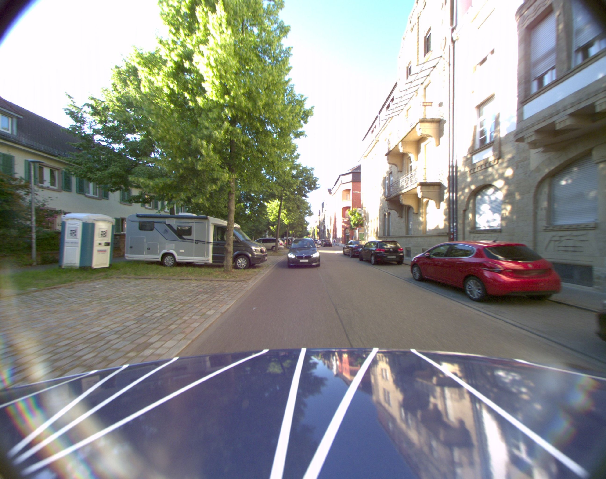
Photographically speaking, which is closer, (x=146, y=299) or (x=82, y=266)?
(x=146, y=299)

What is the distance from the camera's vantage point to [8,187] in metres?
9.19

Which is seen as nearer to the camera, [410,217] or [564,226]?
[564,226]

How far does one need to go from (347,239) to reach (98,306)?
138 feet

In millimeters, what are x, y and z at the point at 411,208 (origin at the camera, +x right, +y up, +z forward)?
(7069, 2211, 14042)

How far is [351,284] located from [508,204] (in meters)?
6.75

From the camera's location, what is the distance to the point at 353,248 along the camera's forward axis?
17098mm

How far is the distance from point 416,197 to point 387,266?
16.5 ft

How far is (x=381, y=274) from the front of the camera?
10022 mm

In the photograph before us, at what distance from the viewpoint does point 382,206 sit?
2047cm

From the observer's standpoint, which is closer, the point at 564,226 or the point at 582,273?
the point at 582,273

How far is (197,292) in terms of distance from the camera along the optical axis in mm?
6488

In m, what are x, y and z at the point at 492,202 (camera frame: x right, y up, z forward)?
(8.06, 1.66, 9.12)

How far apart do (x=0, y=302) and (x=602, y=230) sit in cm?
1484

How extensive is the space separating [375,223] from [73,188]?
83.8 ft

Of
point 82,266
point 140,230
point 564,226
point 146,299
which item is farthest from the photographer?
point 140,230

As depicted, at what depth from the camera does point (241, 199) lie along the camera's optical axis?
22031 millimetres

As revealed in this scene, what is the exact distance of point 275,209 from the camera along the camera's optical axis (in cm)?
3380

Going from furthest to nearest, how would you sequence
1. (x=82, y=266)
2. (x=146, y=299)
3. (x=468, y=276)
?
(x=82, y=266)
(x=146, y=299)
(x=468, y=276)

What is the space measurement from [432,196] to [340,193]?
36.5m

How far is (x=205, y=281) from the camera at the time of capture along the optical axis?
26.0ft

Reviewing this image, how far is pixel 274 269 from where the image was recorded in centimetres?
1205

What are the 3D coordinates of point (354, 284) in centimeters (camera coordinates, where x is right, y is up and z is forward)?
(181, -155, 771)
